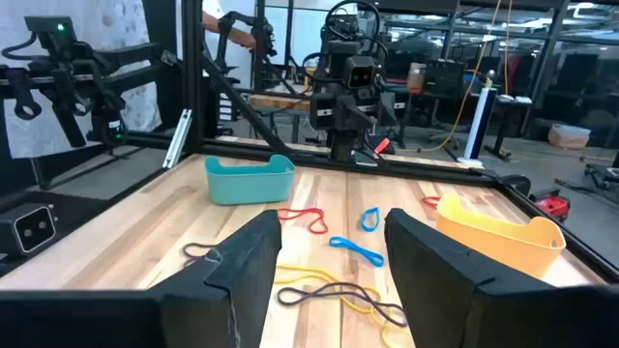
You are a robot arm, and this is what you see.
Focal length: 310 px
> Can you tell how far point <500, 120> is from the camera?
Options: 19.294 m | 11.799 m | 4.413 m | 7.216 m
4.413 m
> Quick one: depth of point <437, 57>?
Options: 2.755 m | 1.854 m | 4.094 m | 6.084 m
4.094 m
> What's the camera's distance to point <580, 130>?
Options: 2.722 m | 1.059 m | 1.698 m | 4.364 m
4.364 m
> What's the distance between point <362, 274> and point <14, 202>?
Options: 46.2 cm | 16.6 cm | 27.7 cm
46.2 cm
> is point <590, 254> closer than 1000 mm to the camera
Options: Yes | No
Yes
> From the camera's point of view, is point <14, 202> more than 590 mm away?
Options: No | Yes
No
